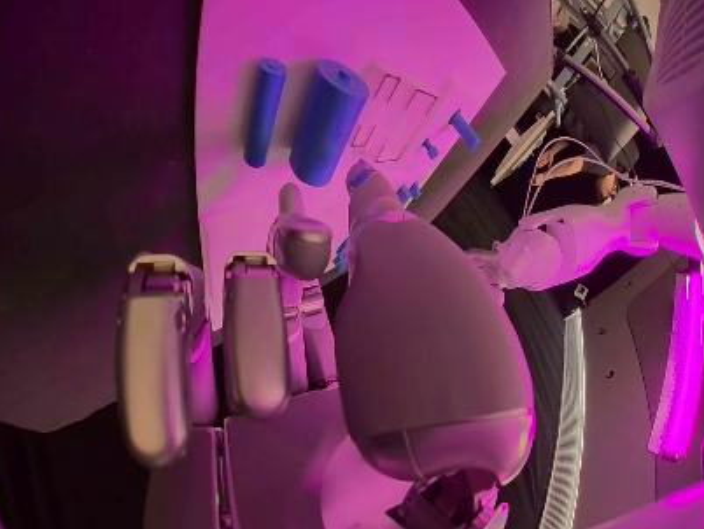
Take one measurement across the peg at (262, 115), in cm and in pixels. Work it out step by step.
True span ~ 4.8 cm
Edges: (252, 167), (274, 60)
Span in the image = sqrt((274 - 252)**2 + (167 - 60)**2) = 109 px
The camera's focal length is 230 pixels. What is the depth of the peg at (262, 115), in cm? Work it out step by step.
Depth = focal length * true span / span in the image = 230 * 4.8 / 109 = 10.1 cm
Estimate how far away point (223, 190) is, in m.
0.140
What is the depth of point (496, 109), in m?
0.361
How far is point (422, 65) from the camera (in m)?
0.166
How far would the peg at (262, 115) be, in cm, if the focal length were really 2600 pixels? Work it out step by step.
Depth = focal length * true span / span in the image = 2600 * 4.8 / 109 = 114.5 cm
